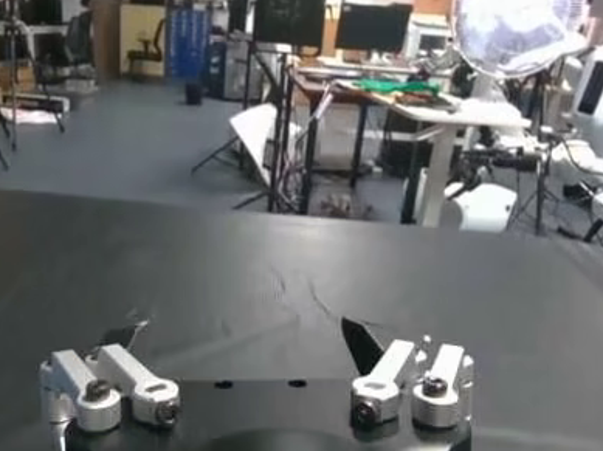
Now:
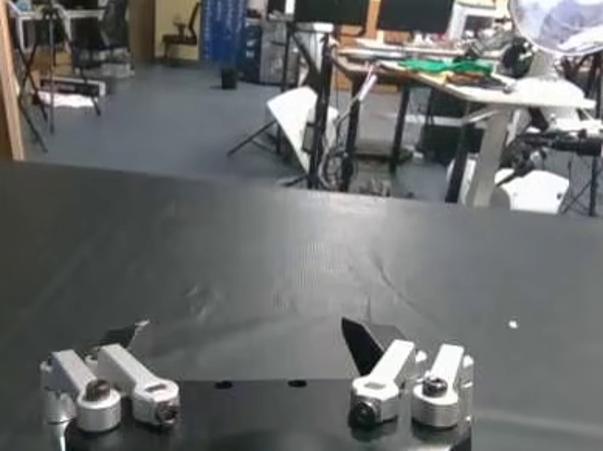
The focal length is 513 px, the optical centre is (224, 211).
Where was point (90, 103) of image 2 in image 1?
[53, 119]
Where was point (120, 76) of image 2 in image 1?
[84, 92]
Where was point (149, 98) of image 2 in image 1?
[113, 114]
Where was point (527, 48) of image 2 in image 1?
[473, 69]
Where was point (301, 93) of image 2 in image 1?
[262, 111]
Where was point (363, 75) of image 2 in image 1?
[320, 93]
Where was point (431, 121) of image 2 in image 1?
[389, 136]
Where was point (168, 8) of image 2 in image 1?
[132, 25]
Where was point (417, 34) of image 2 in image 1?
[374, 53]
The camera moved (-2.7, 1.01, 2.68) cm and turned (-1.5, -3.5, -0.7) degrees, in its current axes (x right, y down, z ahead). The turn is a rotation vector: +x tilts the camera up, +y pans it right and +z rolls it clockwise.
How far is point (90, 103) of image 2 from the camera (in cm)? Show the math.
Same point in image 1: (53, 119)
Lens distortion: small
With the camera's turn undone = (53, 119) rotated by (1.5, 3.5, 0.7) degrees = (88, 105)
Parallax in x = 88 - 90 = -2 px, too small to triangulate
Depth by eye: about 465.5 cm
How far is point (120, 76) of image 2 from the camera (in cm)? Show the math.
Same point in image 1: (84, 92)
Lens distortion: small
With the camera's turn undone = (84, 92) rotated by (1.5, 3.5, 0.7) degrees = (118, 78)
Parallax in x = 118 - 120 = -2 px, too small to triangulate
Depth by eye: about 589.5 cm
